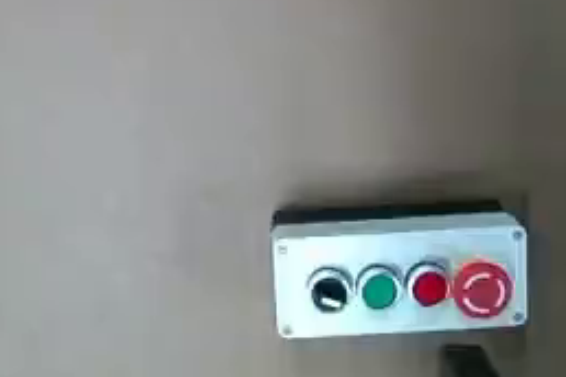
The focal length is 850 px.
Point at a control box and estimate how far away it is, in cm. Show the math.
Position in the image: (358, 272)
Edges: (275, 275), (527, 269)
Apparent size = √((527 − 275)² + (275 − 269)²) = 252 px
True size ≈ 16.9 cm
Depth = focal length × true size ÷ apparent size = 850 × 16.9 ÷ 252 = 57.0 cm
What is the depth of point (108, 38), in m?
0.624
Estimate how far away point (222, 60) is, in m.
0.624
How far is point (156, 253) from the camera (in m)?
0.646
